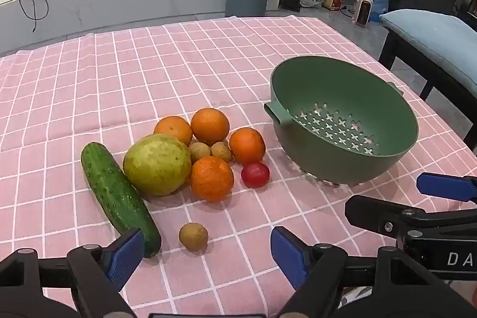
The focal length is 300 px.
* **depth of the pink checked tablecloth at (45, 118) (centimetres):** 40
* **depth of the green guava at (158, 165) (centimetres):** 28
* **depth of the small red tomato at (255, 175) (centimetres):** 32
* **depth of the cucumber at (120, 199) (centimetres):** 27
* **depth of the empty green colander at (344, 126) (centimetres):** 41
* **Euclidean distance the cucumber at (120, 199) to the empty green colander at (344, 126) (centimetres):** 33
